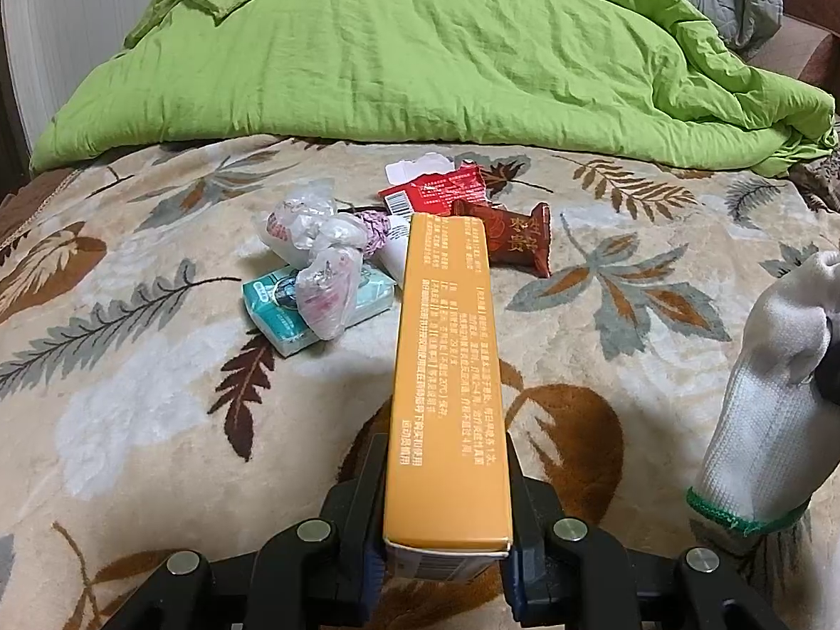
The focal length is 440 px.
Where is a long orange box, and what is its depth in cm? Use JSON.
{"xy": [446, 525], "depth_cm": 7.6}
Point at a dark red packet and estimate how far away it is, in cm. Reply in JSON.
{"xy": [517, 239], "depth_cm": 27.9}
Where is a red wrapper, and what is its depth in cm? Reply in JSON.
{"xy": [431, 191], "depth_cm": 33.9}
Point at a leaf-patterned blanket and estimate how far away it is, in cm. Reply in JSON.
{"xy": [95, 413], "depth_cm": 17.7}
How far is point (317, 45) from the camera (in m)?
0.430
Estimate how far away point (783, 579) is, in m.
0.131
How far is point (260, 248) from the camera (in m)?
0.279
